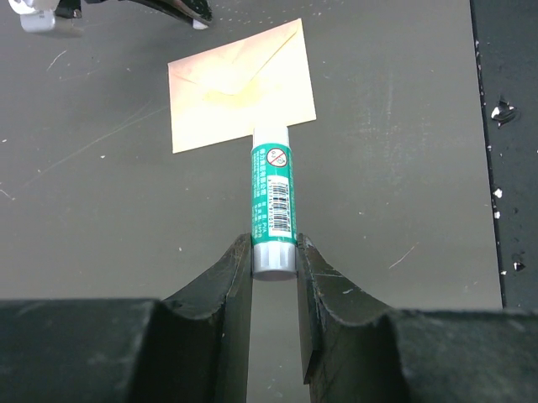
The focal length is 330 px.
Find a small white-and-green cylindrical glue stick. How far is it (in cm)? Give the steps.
Pixel: (273, 197)
Edge pixels: (274, 127), (274, 280)
Span in the image = 280 - 127 = 153 px
Actual span ≈ 7.4 cm
Depth = focal length × actual span / span in the image = 330 × 7.4 / 153 = 16.0 cm
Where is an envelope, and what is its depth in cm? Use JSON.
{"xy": [234, 87], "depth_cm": 34.8}
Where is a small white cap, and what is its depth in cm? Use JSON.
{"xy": [264, 134], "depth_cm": 16.1}
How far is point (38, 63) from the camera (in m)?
0.463
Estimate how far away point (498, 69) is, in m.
0.270
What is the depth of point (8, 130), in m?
0.461
